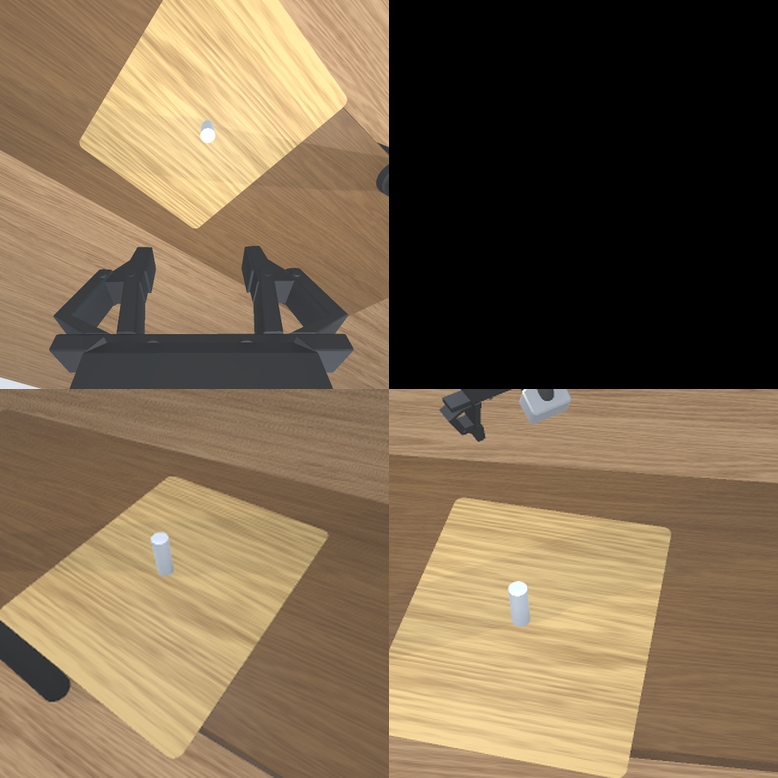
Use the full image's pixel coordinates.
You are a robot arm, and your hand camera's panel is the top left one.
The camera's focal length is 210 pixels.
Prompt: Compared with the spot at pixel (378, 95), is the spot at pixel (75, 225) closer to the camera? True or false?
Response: False

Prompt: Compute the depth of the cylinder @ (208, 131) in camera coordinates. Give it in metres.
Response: 0.359

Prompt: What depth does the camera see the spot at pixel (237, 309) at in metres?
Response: 1.769

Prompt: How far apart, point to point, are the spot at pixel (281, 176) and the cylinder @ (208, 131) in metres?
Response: 0.220

